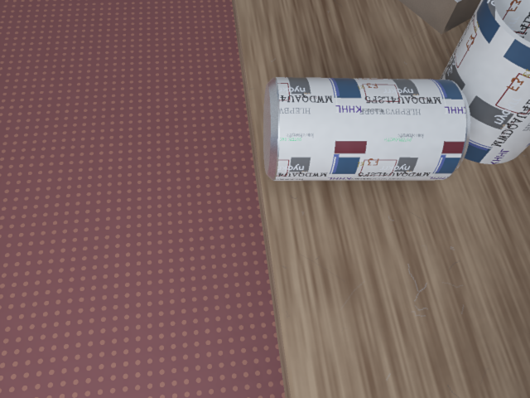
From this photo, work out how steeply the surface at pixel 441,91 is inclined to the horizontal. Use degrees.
around 8 deg
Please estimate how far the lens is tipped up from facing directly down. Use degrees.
around 30 deg
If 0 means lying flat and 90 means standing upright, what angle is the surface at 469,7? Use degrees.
around 90 deg
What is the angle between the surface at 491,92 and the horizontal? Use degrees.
around 90 deg
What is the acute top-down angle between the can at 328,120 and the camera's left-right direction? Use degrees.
around 3 deg
